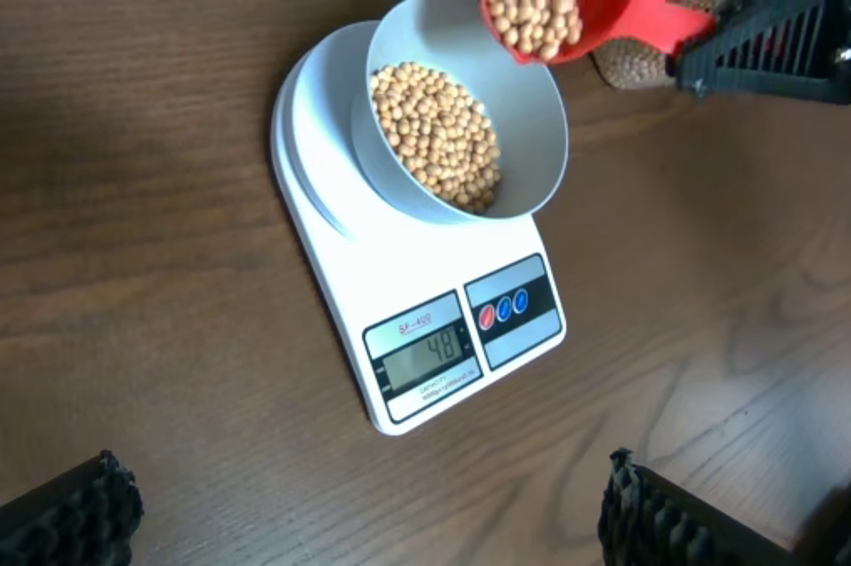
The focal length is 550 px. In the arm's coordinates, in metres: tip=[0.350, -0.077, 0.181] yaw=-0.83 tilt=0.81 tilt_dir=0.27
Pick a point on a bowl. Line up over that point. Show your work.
Bowl: pixel (431, 32)
Where the gripper would land: (198, 457)
Error right in the image ≈ 0.091 m
Error up in the image ≈ 0.223 m
Image right, in the arm's axes = (cos(yaw), sin(yaw)) = (cos(-0.83), sin(-0.83)) = (0.675, -0.738)
Image up, in the arm's axes = (-sin(yaw), cos(yaw)) = (0.738, 0.675)
Move = error right * image right + error up * image up = 0.091 * (0.675, -0.738) + 0.223 * (0.738, 0.675) = (0.226, 0.083) m
Target = tip + move = (0.350, -0.077) + (0.226, 0.083) = (0.576, 0.006) m
Length of the move = sqrt(0.226^2 + 0.083^2) = 0.241 m
Lined up to begin with (within 0.02 m)? 0.241 >= 0.02, so no
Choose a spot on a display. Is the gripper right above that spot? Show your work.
Display: pixel (434, 350)
Where the gripper would land: (198, 457)
Error right in the image ≈ 0.122 m
Error up in the image ≈ 0.059 m
Image right, in the arm's axes = (cos(yaw), sin(yaw)) = (cos(-0.83), sin(-0.83)) = (0.675, -0.738)
Image up, in the arm's axes = (-sin(yaw), cos(yaw)) = (0.738, 0.675)
Move = error right * image right + error up * image up = 0.122 * (0.675, -0.738) + 0.059 * (0.738, 0.675) = (0.126, -0.050) m
Target = tip + move = (0.350, -0.077) + (0.126, -0.050) = (0.476, -0.127) m
Length of the move = sqrt(0.126^2 + (-0.050)^2) = 0.136 m
Lined up (within 0.02 m)? 0.136 >= 0.02, so no
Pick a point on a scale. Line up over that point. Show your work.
Scale: pixel (443, 300)
Where the gripper would land: (198, 457)
Error right in the image ≈ 0.126 m
Error up in the image ≈ 0.088 m
Image right, in the arm's axes = (cos(yaw), sin(yaw)) = (cos(-0.83), sin(-0.83)) = (0.675, -0.738)
Image up, in the arm's axes = (-sin(yaw), cos(yaw)) = (0.738, 0.675)
Move = error right * image right + error up * image up = 0.126 * (0.675, -0.738) + 0.088 * (0.738, 0.675) = (0.150, -0.034) m
Target = tip + move = (0.350, -0.077) + (0.150, -0.034) = (0.500, -0.111) m
Length of the move = sqrt(0.150^2 + (-0.034)^2) = 0.154 m
Lined up to begin with (within 0.02 m)? 0.154 >= 0.02, so no
